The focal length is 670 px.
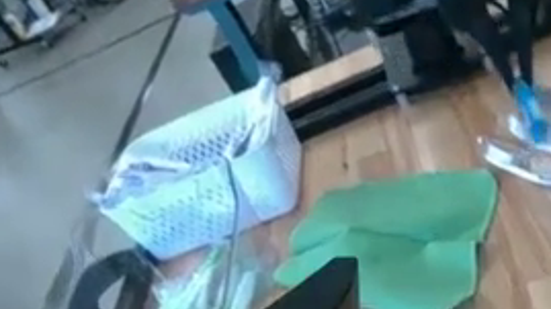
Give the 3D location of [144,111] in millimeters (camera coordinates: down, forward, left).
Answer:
(-215, 3600, 646)

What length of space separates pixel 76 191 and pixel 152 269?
264.3 cm

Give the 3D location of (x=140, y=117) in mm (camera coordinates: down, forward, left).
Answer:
(-182, 3577, 663)

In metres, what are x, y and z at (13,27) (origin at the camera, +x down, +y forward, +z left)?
(-0.925, 5.386, 1.883)

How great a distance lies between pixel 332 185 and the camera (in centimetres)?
69.7

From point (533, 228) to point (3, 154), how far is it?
4.021m

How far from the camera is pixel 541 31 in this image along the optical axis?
2.345 feet

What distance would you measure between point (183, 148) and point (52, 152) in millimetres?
3196

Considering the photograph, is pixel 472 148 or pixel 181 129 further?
pixel 181 129

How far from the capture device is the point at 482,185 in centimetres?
56.9

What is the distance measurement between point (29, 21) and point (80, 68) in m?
0.953

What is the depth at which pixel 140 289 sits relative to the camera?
70.0 cm

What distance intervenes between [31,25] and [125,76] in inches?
64.40

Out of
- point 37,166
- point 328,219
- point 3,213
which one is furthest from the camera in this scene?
point 37,166

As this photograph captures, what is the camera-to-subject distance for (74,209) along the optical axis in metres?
3.111

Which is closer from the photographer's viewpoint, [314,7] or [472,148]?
[472,148]

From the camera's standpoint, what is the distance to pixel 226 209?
0.683m

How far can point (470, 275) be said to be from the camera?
0.491m

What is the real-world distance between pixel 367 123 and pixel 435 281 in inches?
11.57

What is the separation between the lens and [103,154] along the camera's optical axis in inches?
135.30

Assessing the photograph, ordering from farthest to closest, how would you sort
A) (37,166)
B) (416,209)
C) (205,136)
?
(37,166)
(205,136)
(416,209)

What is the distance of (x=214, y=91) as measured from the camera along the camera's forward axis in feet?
11.152

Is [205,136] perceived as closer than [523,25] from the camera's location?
No
